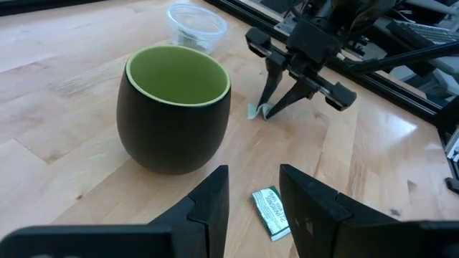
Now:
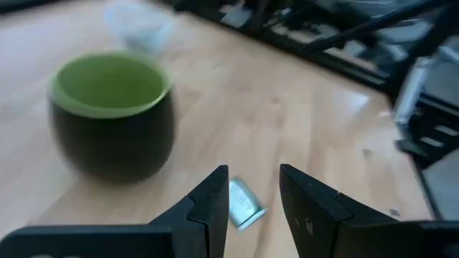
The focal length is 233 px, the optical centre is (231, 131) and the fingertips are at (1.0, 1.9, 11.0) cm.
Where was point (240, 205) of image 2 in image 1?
[275, 215]
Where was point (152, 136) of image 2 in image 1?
[206, 133]
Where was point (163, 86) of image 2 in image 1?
[224, 86]
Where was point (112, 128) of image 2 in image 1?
[173, 119]
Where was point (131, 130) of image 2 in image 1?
[189, 124]
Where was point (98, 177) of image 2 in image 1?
[148, 162]
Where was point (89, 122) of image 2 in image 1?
[154, 108]
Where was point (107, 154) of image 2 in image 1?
[162, 142]
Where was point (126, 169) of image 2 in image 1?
[175, 160]
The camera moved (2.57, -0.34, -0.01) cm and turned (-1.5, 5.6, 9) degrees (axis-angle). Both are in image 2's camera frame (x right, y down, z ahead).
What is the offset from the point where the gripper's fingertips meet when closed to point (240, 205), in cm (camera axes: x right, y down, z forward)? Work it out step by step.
In image 1: (275, 215)
Lens distortion: small
Corrected for the turn = (275, 215) rotated by (1.5, -5.6, -9) degrees = (263, 201)
Shift in x = 263 - 240 = 23 px
Pixels from centre = 263 - 231 = 32 px
Depth = (focal length * move right - pixels from centre * move ahead) / shift = (233 * 2.57 - 32 * (-0.01)) / 23 = (598.81 - (-0.32)) / 23 = 599.13 / 23 = 26.0 cm
Right of the camera = (x - centre x) * depth / focal length = (240 - 231) * 26.0 / 233 = 1.0 cm
Down from the camera = (y - centre y) * depth / focal length = (205 - 131) * 26.0 / 233 = 8.3 cm
Offset = (right, down, depth) - fingertips = (1.0, 8.3, 26.0) - (1.0, 1.9, 11.0) = (0.0, 6.4, 15.0) cm
Between the fingers? no
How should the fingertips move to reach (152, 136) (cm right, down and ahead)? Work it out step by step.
In image 1: (206, 133)
Lens distortion: small
Corrected for the turn = (206, 133) rotated by (1.5, -5.6, -9) degrees = (183, 133)
Shift in x = 183 - 152 = 31 px
Pixels from centre = 183 - 231 = -48 px
Depth = (focal length * move right - pixels from centre * move ahead) / shift = (233 * 2.57 - (-48) * (-0.01)) / 31 = (598.81 - 0.48) / 31 = 598.33 / 31 = 19.3 cm
Right of the camera = (x - centre x) * depth / focal length = (152 - 231) * 19.3 / 233 = -6.5 cm
Down from the camera = (y - centre y) * depth / focal length = (136 - 131) * 19.3 / 233 = 0.4 cm
Offset = (right, down, depth) - fingertips = (-6.5, 0.4, 19.3) - (1.0, 1.9, 11.0) = (-7.5, -1.5, 8.3) cm
Between the fingers? no
